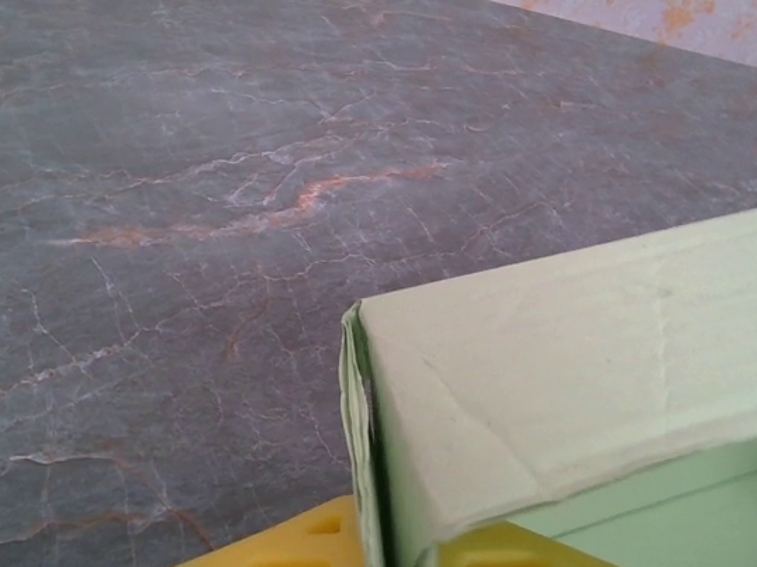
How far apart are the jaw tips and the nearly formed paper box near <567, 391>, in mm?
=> Looks like 41 millimeters.
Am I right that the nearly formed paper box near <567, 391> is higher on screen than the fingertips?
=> Yes.
